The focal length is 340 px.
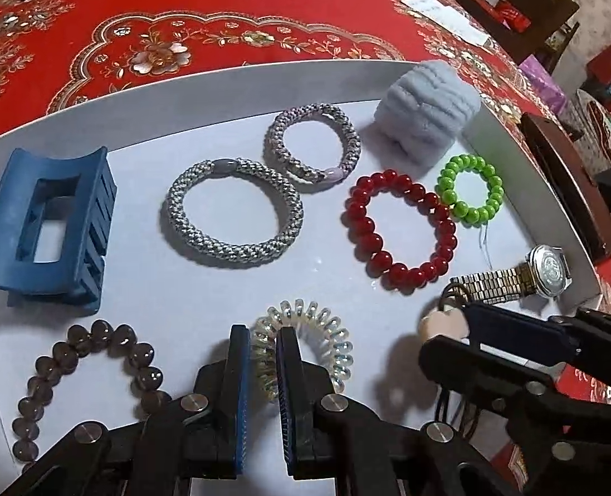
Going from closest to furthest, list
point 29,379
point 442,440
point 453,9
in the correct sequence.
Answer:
point 442,440 → point 29,379 → point 453,9

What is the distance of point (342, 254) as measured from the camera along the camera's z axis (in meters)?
0.160

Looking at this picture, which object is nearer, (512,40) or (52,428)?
(52,428)

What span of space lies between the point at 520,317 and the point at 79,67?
304 millimetres

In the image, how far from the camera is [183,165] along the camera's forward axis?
0.159 meters

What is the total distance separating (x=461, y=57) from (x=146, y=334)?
429 millimetres

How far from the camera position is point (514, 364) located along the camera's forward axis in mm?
98

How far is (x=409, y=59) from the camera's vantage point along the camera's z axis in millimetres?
287

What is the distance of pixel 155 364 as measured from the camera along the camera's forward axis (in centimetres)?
11.6

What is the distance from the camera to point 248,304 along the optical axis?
0.137 meters

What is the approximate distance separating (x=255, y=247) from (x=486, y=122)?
0.201m

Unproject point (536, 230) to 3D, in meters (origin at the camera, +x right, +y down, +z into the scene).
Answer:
(0.171, -0.014, 0.211)

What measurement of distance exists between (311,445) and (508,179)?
235mm

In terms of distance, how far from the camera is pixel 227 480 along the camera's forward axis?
10.3 centimetres

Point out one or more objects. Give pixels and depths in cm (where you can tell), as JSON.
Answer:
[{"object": "white tray", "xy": [165, 88], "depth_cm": 14.3}, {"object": "clear spiral hair tie", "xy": [309, 347]}]

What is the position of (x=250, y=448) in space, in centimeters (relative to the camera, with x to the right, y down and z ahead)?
(-1.9, 7.5, 11.2)

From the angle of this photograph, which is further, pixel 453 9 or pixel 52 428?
pixel 453 9

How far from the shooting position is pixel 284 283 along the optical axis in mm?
145
